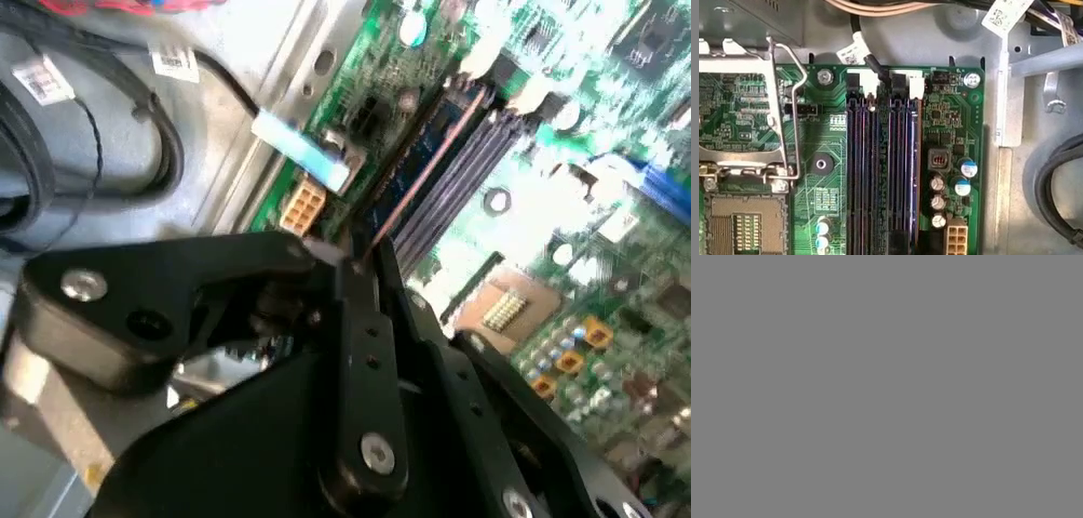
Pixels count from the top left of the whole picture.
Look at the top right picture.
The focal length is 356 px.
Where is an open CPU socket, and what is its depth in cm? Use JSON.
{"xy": [749, 235], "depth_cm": 18.0}
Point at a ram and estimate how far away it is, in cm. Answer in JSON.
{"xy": [913, 174], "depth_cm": 15.8}
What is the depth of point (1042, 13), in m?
0.17
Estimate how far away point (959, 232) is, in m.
0.17
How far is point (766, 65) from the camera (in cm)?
15.0
